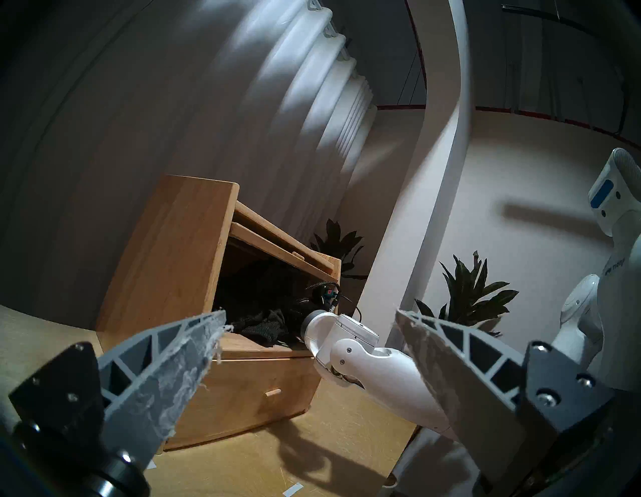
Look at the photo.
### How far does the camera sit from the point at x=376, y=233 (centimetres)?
Approx. 203.5 centimetres.

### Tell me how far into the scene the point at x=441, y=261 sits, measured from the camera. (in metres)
Approx. 1.676 metres.

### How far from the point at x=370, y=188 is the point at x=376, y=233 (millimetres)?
Approx. 465 millimetres.

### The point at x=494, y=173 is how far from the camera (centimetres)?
Approx. 170.9 centimetres.

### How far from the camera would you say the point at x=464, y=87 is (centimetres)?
Approx. 136.3 centimetres.

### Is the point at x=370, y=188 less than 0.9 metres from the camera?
No.

